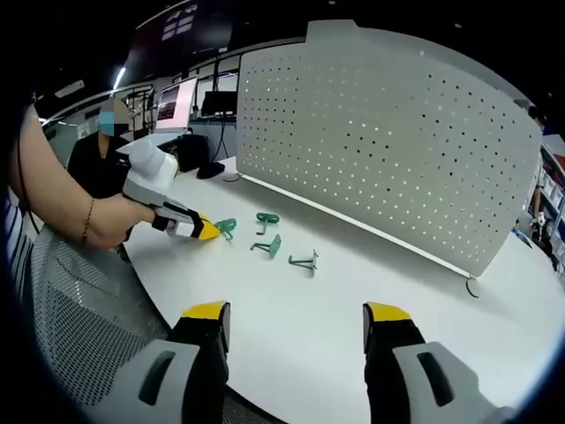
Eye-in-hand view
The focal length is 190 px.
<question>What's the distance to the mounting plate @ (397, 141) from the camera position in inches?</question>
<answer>10.6 inches</answer>
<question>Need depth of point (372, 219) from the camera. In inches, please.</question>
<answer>14.2 inches</answer>
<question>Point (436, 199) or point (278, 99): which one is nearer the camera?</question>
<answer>point (436, 199)</answer>
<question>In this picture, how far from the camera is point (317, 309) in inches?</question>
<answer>8.6 inches</answer>
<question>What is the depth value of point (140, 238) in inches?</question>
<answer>10.8 inches</answer>
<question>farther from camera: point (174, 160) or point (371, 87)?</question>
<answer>point (371, 87)</answer>
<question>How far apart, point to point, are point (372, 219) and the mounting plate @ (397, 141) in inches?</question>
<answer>6.5 inches</answer>
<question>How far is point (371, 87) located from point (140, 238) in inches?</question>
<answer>20.2 inches</answer>
